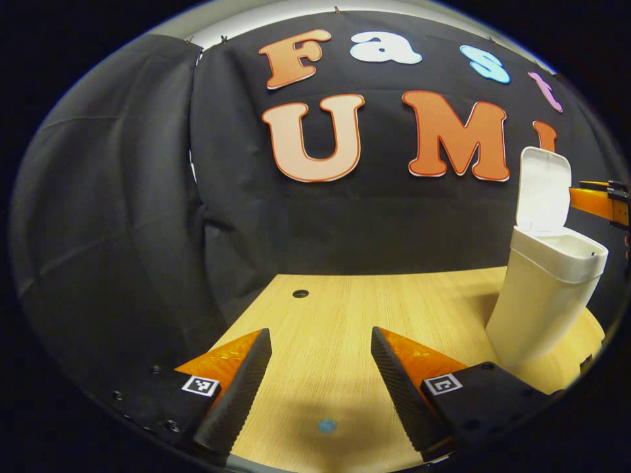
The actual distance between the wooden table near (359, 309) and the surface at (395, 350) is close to 42.7 centimetres.
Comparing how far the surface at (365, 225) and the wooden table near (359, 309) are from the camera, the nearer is the wooden table near (359, 309).
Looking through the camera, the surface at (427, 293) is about 52.1 centimetres away.
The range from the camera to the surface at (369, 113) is 47.7 centimetres.
